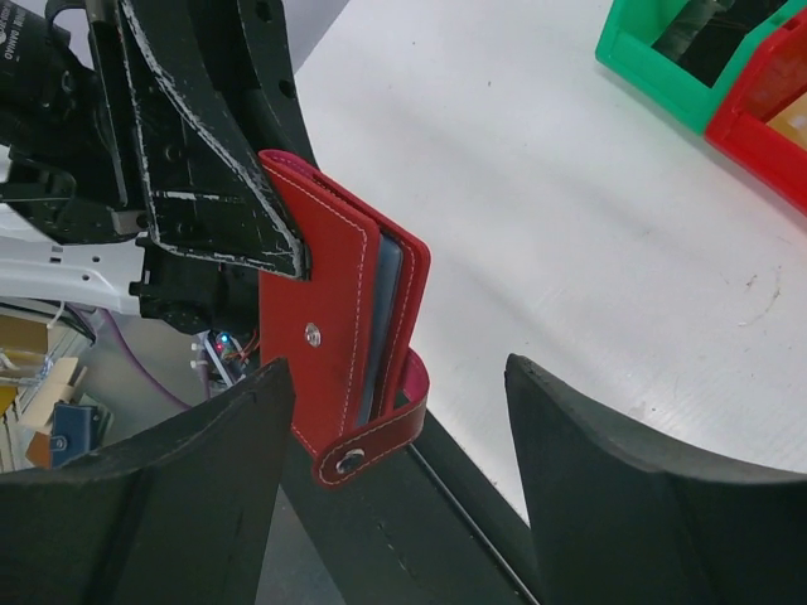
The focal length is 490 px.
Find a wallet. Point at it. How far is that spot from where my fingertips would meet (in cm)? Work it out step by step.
Where the fingertips would meet: at (400, 367), depth ≈ 14.9 cm
Wallet: at (341, 324), depth ≈ 15.9 cm
Ahead = object depth - fingertip depth = 15.9 - 14.9 = 1.0 cm
Right of the fingertips ≈ -1.9 cm
Down from the fingertips ≈ -1.3 cm
Total distance = sqrt(ahead^2 + right^2 + down^2) = sqrt(1.0^2 + (-1.9)^2 + (-1.3)^2) = 2.5 cm
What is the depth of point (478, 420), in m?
0.406
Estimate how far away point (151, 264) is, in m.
0.440
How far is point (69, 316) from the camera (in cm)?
74.4
